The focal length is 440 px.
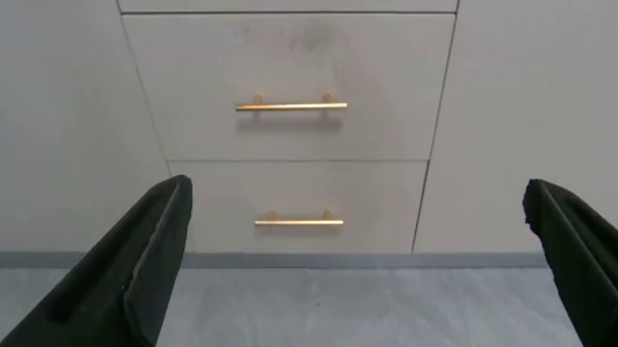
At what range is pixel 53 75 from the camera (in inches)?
24.29

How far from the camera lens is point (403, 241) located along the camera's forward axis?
83.5 cm

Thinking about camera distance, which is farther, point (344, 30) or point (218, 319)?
point (218, 319)

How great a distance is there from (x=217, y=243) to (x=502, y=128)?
1.784 ft

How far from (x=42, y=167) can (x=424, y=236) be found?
67.1 centimetres

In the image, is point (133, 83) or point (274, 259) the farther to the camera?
point (274, 259)

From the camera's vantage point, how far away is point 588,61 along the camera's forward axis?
1.892 feet

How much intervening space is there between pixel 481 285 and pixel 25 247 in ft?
3.012

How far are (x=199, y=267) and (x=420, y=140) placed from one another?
1.730 feet

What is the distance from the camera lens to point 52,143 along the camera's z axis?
701 millimetres

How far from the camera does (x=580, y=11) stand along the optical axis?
53.5 centimetres

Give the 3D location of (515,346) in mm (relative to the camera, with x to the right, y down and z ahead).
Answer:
(373, 312, 762)

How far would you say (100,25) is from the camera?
565 mm

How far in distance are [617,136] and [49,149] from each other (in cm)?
87.8

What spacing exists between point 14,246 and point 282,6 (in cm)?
74.7

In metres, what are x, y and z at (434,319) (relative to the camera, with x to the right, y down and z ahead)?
(0.237, 0.274, 0.808)

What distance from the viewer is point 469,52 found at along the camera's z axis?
22.60 inches

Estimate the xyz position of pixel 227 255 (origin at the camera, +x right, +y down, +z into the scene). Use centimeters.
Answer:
(-16.2, 16.4, 88.2)

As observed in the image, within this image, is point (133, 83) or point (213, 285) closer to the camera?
point (133, 83)

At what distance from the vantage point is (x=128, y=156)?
2.320 feet

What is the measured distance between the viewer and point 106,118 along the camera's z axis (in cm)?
66.0
